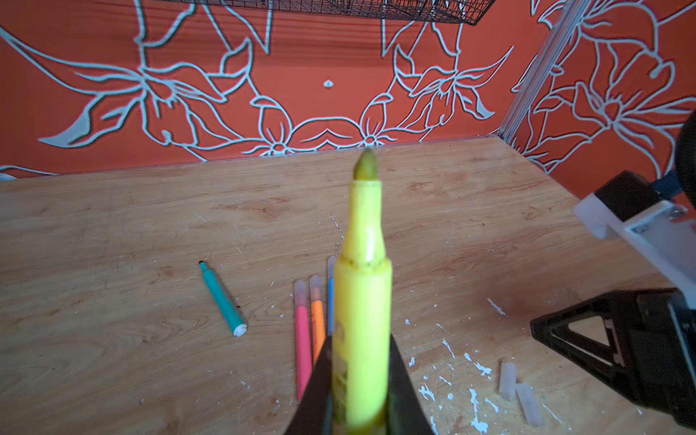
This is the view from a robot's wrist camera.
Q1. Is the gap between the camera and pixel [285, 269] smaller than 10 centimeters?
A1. No.

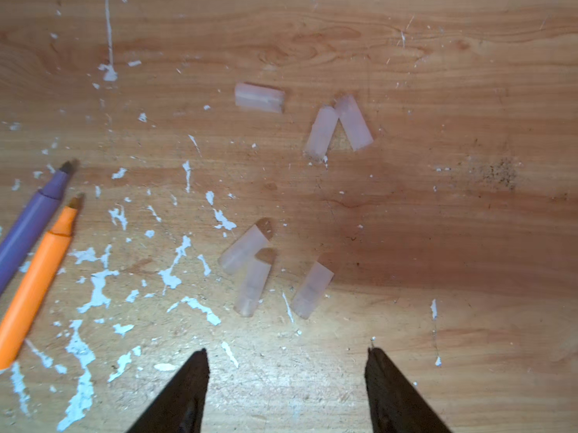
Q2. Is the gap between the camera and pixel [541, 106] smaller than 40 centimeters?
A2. Yes.

